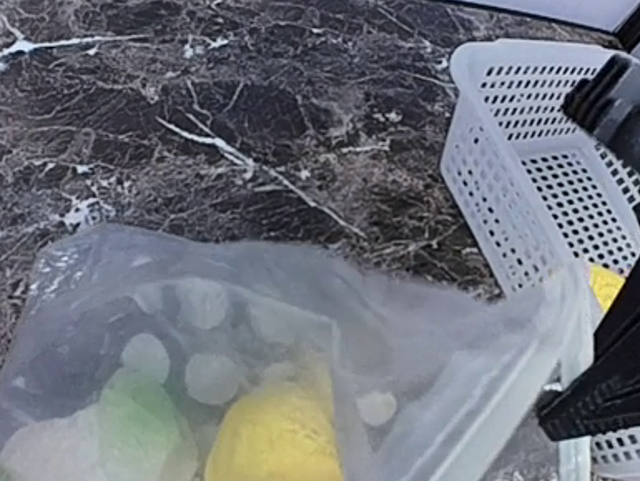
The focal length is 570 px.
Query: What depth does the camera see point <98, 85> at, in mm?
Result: 390
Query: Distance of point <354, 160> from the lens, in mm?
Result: 431
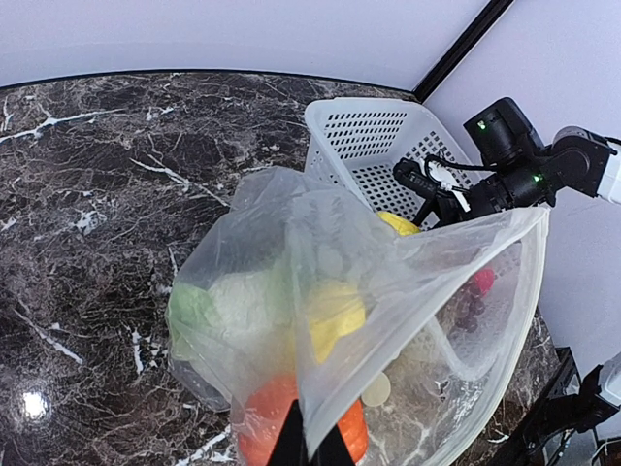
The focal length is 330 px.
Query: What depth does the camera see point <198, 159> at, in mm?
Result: 388
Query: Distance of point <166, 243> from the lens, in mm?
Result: 323
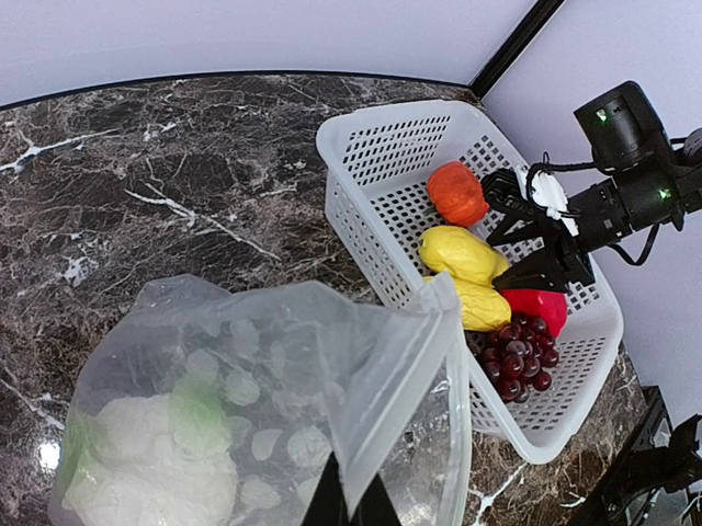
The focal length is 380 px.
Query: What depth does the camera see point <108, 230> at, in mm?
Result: 300
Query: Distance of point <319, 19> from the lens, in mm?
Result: 455
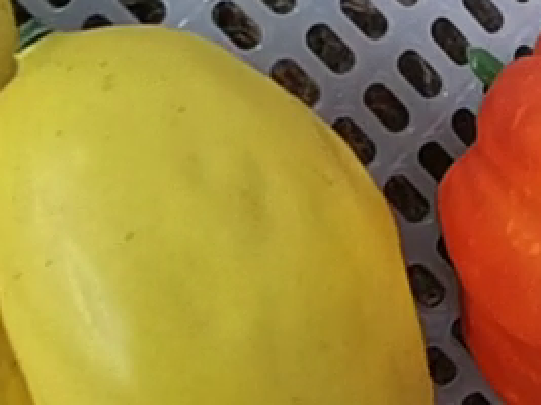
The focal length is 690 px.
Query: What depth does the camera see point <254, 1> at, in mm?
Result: 129
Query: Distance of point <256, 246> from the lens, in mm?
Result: 85
